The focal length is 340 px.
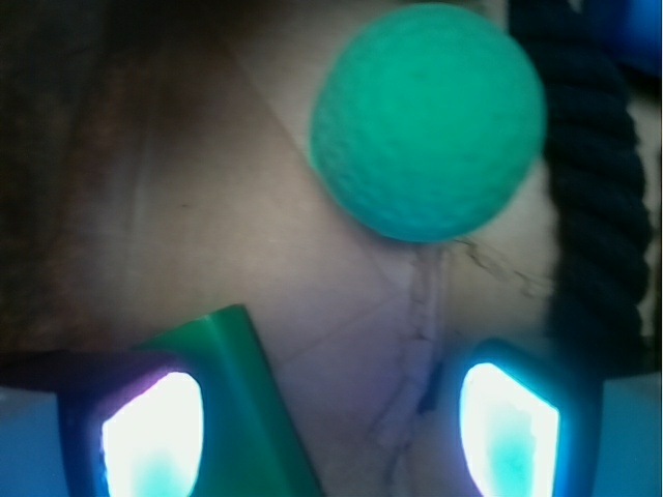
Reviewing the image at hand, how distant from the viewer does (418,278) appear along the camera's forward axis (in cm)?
11.1

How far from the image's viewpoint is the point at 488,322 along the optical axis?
0.114 meters
